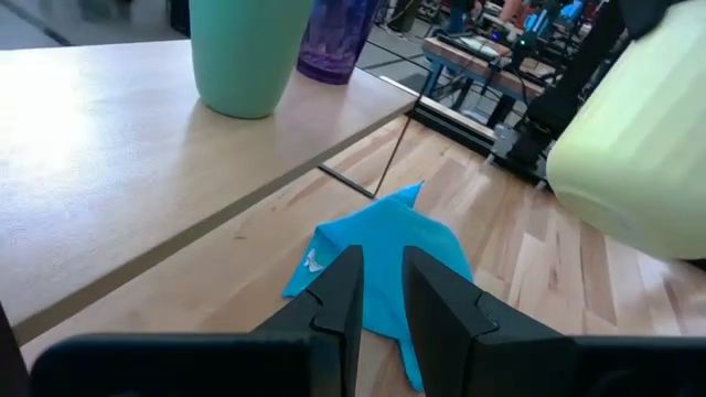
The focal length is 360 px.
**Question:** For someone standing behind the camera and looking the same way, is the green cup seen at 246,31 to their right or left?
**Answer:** left

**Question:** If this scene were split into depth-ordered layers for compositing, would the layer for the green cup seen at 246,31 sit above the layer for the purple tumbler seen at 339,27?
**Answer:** yes

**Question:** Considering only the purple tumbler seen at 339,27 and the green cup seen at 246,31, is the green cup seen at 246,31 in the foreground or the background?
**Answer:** the foreground

